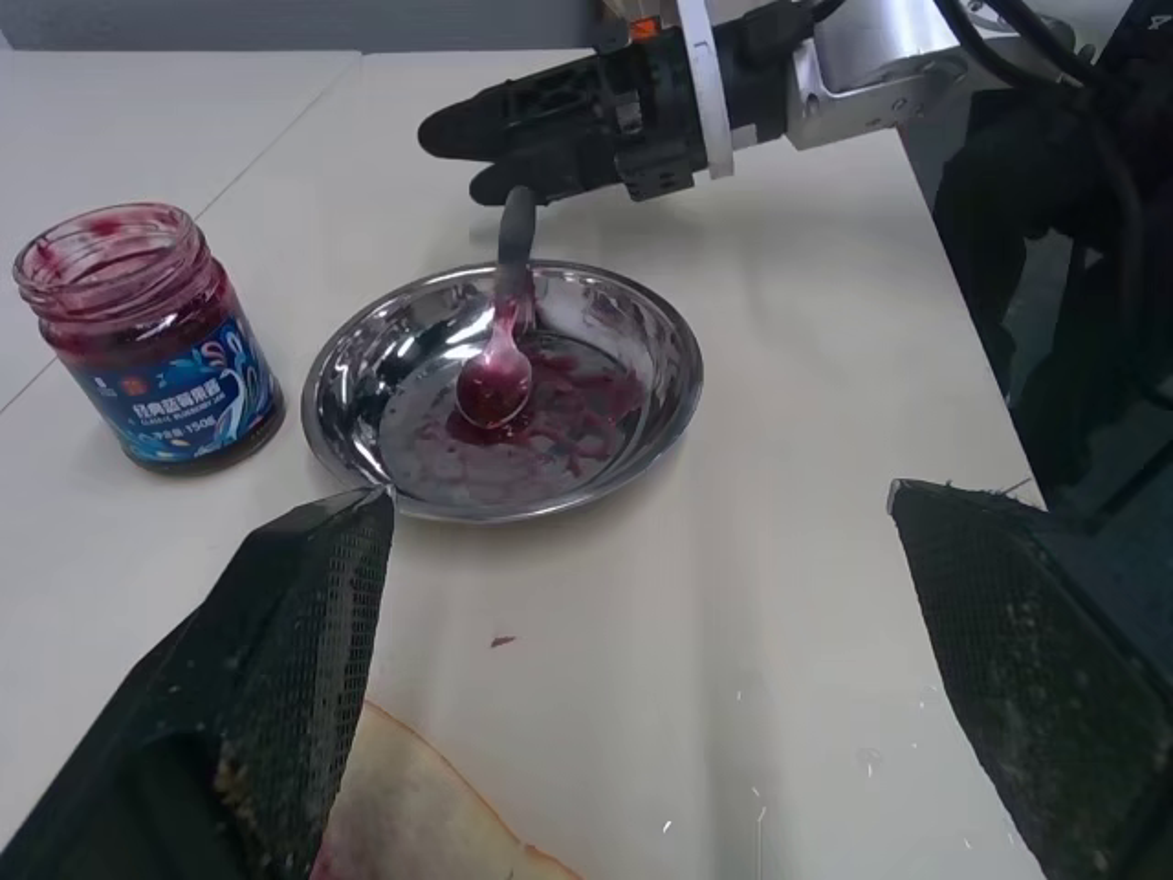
Which way should the jam slide to reach the farther side edge of the photo, left or right?
=> right
Suppose a robot drags the jam a little to the left. Relative to the image, is that away from the centre or toward the centre?
=> away from the centre
